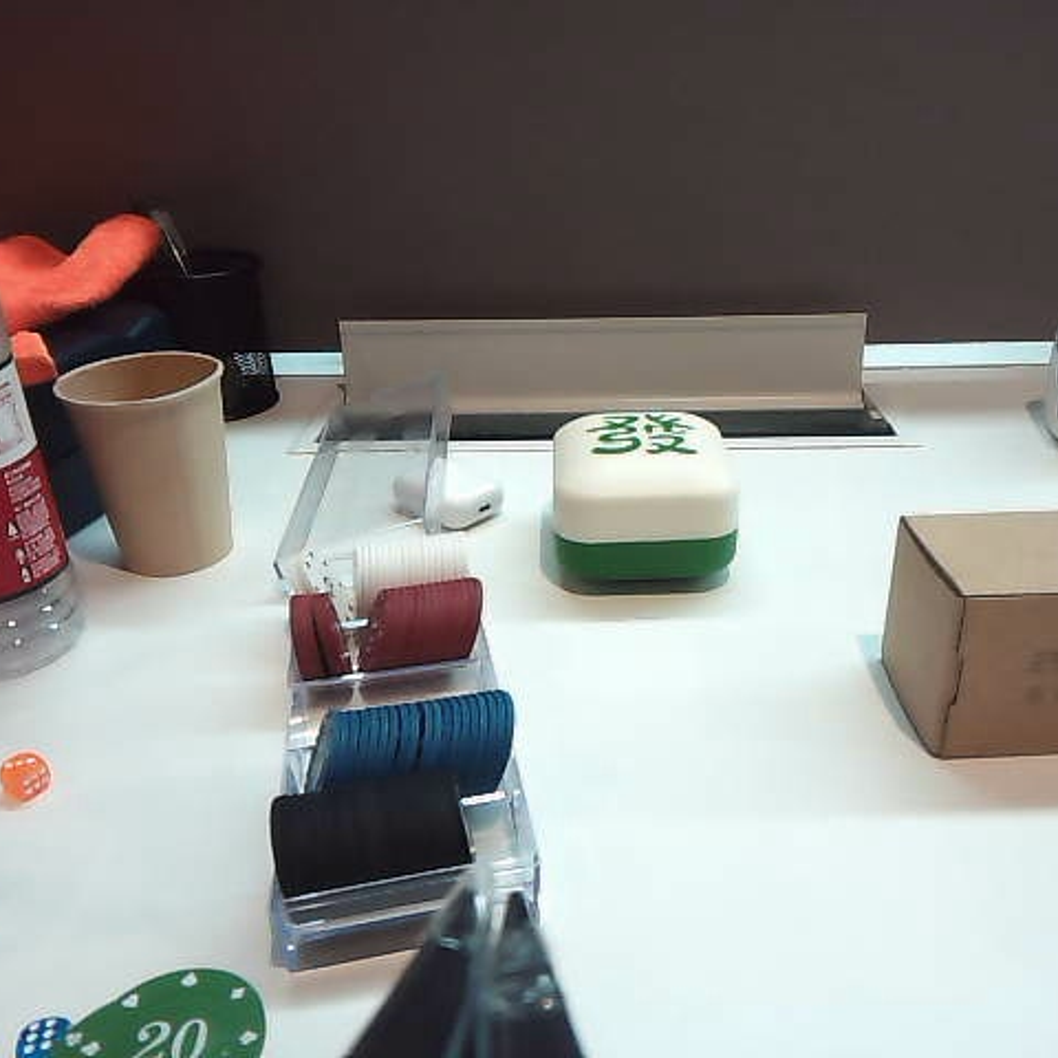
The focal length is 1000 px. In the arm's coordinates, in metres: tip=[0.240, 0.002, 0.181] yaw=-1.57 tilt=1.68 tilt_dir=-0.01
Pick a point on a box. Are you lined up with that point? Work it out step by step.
Box: at (1052, 629)
Where the gripper would land if lowered straight down: below the image
Error right in the image ~ 0.163 m
Error up in the image ~ 0.228 m
Image right, in the arm's axes = (cos(yaw), sin(yaw)) = (cos(-1.57), sin(-1.57)) = (0.001, -1.000)
Image up, in the arm's axes = (-sin(yaw), cos(yaw)) = (1.000, 0.001)
Move = error right * image right + error up * image up = 0.163 * (0.001, -1.000) + 0.228 * (1.000, 0.001) = (0.228, -0.163) m
Goal = tip + move = (0.240, 0.002) + (0.228, -0.163) = (0.468, -0.161) m
Length of the move = sqrt(0.228**2 + (-0.163)**2) = 0.280 m
Lined up (within 0.02 m)? 0.280 >= 0.02, so no
